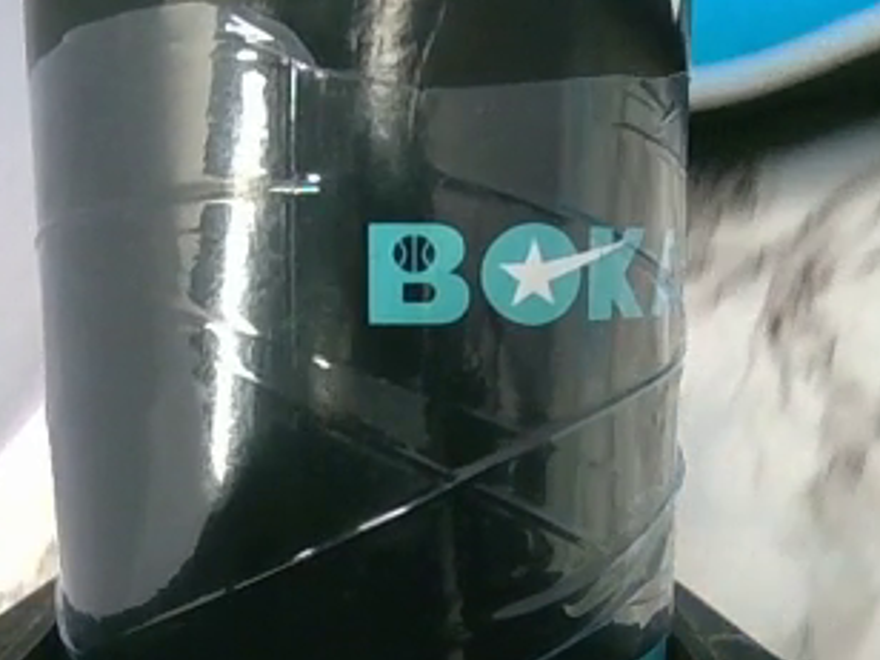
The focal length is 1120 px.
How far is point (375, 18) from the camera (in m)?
0.085
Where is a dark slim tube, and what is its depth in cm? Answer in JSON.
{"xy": [364, 107], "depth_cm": 8.6}
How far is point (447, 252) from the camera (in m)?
0.088
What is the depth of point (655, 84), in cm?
9.7
